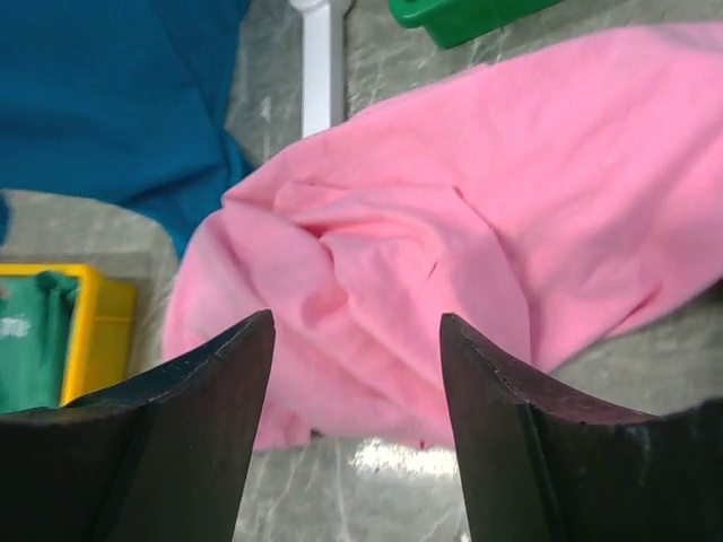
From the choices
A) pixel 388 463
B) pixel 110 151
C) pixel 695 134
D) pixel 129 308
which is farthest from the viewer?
pixel 129 308

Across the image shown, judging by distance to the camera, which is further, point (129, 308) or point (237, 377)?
point (129, 308)

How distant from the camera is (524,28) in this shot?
31.2cm

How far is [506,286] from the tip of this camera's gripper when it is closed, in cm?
12.1

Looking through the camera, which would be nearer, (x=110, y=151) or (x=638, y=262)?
(x=638, y=262)

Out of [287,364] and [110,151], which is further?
[110,151]

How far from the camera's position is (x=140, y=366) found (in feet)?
1.485

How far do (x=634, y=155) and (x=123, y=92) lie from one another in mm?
384

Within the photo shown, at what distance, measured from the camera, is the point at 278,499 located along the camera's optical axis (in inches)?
13.81

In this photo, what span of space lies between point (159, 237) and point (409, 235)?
0.324 meters

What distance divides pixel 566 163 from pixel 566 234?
39 millimetres

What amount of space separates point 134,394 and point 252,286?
0.730 ft

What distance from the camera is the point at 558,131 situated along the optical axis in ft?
0.801

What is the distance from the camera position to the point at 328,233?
0.296m

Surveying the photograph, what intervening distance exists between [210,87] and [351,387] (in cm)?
33.3

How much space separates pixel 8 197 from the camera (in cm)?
64.8

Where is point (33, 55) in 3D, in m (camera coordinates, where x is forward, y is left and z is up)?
(0.318, 0.244, 0.154)

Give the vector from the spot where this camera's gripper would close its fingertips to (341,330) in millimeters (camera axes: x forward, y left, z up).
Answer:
(120, 12, -19)

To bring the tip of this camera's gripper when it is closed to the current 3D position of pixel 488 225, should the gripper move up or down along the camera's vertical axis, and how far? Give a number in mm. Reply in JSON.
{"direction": "up", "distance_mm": 43}

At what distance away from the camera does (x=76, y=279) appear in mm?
424

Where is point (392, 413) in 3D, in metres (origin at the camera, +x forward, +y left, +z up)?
(0.267, -0.013, -0.087)

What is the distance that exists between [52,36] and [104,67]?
0.037 metres

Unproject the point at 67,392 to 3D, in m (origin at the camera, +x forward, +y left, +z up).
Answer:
(0.401, 0.277, -0.113)

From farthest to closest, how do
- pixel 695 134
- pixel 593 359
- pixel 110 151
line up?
1. pixel 110 151
2. pixel 593 359
3. pixel 695 134

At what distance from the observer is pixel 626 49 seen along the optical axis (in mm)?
238

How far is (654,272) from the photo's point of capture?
23.8 cm

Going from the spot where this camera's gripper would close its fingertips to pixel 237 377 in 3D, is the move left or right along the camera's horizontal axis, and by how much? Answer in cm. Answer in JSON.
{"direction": "left", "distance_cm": 2.7}
